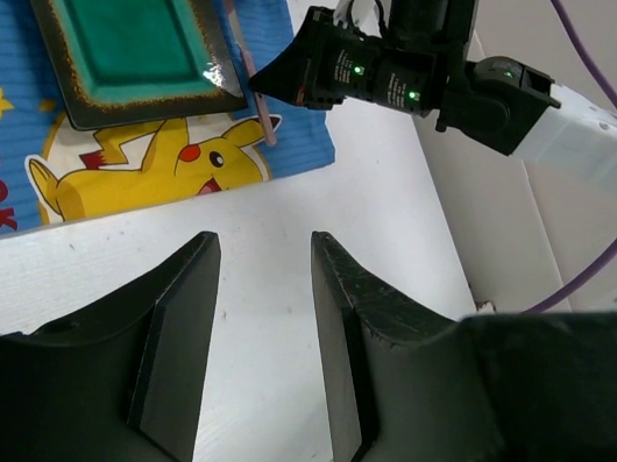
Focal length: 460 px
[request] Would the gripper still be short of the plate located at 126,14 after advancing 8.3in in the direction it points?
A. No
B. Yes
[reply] B.
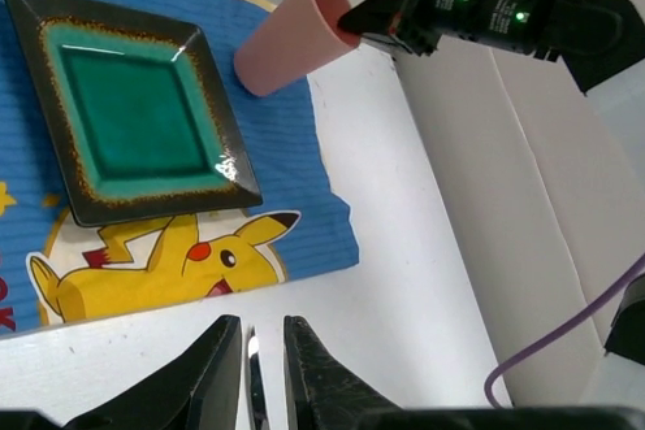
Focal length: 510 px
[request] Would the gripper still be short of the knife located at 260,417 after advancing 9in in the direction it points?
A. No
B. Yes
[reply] A.
